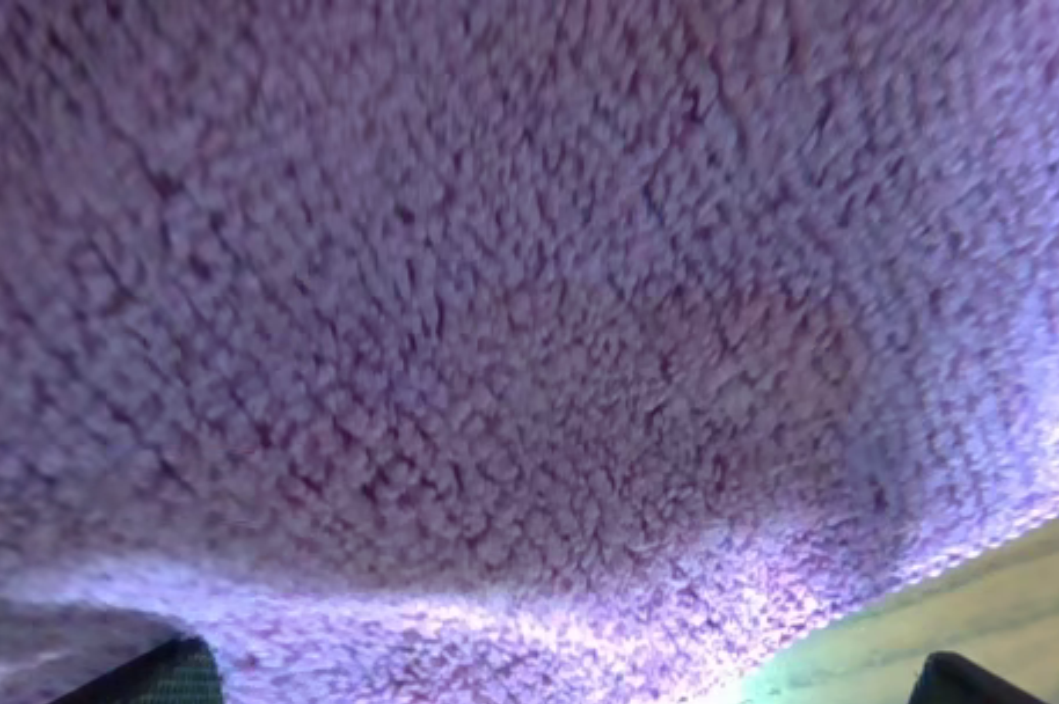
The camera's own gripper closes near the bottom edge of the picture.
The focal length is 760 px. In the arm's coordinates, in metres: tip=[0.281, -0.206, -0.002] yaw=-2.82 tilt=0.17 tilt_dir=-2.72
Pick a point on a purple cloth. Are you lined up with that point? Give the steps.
Purple cloth: at (455, 348)
Going straight down, the gripper lands at: (542, 650)
Gap right in the picture ~ -0.009 m
Gap up in the picture ~ 0.044 m
Picture right, in the arm's axes = (cos(yaw), sin(yaw)) = (cos(-2.82), sin(-2.82)) = (-0.949, -0.316)
Picture up, in the arm's axes = (-sin(yaw), cos(yaw)) = (0.316, -0.949)
Move = gap right * picture right + gap up * picture up = -0.009 * (-0.949, -0.316) + 0.044 * (0.316, -0.949) = (0.022, -0.039) m
Goal = tip + move = (0.281, -0.206) + (0.022, -0.039) = (0.303, -0.245) m
Distance to move = sqrt(0.022**2 + (-0.039)**2) = 0.045 m
Lined up (within 0.02 m)? 0.045 >= 0.02, so no
